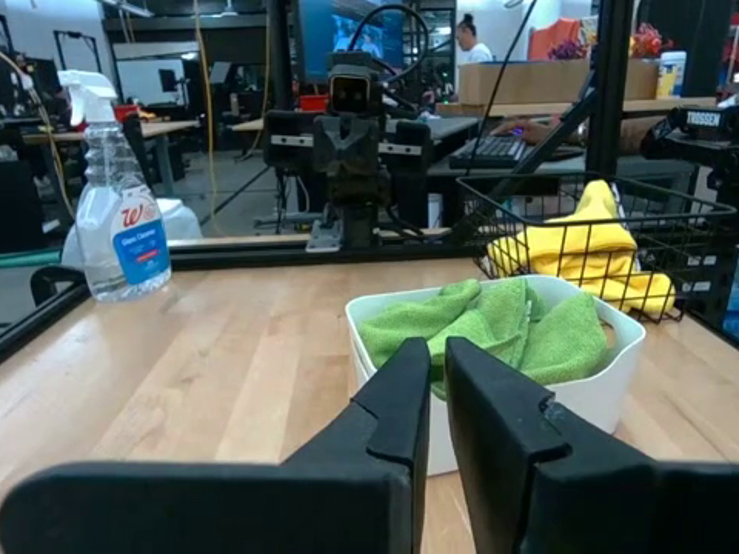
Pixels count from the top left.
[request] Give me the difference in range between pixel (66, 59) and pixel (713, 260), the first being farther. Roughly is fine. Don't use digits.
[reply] One hundred sixty-nine inches
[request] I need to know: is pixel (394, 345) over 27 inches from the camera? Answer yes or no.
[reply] No
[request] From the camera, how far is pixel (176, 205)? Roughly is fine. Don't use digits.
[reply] One hundred three inches
